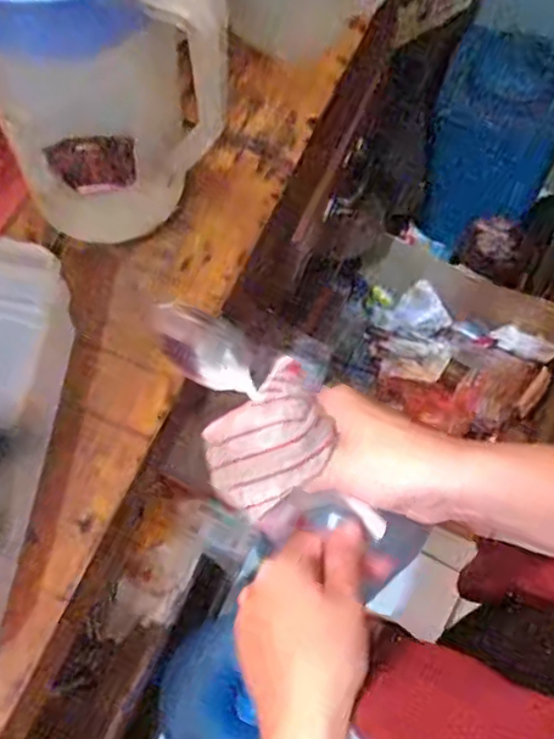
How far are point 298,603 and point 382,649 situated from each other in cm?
4.7

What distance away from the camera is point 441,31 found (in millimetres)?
1311

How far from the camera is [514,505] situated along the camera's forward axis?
35.0 centimetres

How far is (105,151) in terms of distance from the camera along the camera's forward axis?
0.473 meters

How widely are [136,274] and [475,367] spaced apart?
0.860 metres

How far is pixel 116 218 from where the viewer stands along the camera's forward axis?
1.815 feet

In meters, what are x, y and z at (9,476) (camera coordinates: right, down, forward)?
(-0.177, 0.073, 0.462)

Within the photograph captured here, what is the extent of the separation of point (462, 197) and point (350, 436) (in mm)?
1274

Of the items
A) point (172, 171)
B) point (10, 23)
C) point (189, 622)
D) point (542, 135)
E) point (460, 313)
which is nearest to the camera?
point (10, 23)

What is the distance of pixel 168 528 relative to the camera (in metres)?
0.839

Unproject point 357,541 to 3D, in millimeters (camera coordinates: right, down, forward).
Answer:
(44, 96, 385)

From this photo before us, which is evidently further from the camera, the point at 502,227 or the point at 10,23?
the point at 502,227

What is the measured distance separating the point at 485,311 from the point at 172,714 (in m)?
0.853

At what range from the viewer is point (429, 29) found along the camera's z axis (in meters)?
1.306

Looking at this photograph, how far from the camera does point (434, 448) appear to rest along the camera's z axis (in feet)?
1.185

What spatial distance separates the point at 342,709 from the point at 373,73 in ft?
4.175

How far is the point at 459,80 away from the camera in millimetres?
1392

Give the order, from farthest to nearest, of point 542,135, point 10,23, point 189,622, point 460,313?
1. point 542,135
2. point 460,313
3. point 189,622
4. point 10,23

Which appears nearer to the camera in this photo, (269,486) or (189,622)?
(269,486)

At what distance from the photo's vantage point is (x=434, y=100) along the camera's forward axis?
4.640 feet

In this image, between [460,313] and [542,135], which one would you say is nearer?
[460,313]

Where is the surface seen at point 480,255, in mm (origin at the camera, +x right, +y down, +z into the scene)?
(427, -227, 1588)

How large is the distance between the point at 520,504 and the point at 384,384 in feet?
2.933
